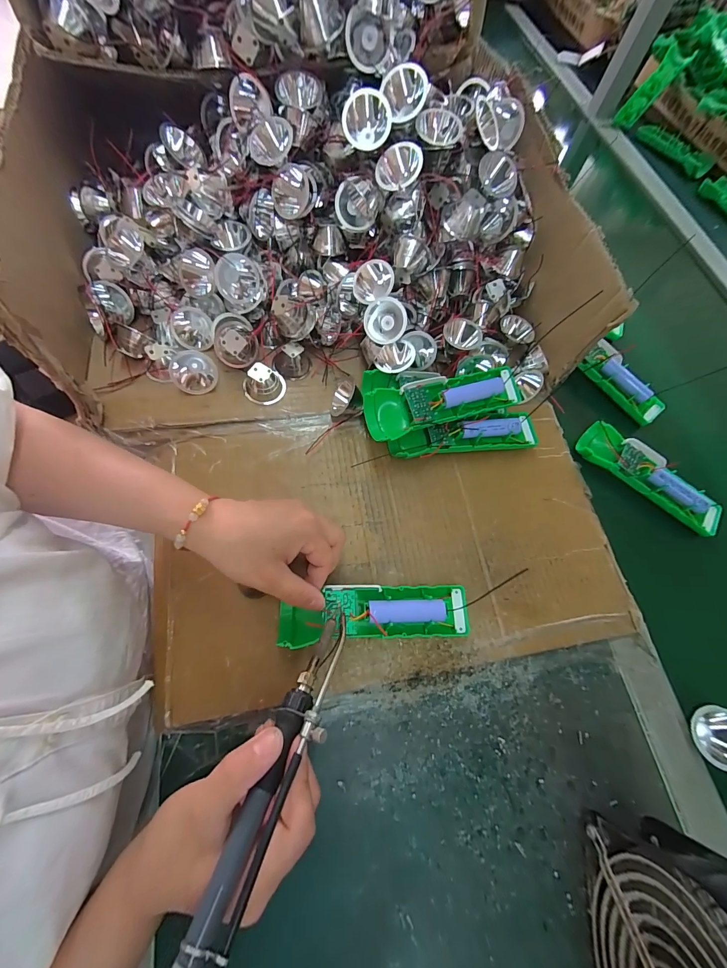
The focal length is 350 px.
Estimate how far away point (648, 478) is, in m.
0.360
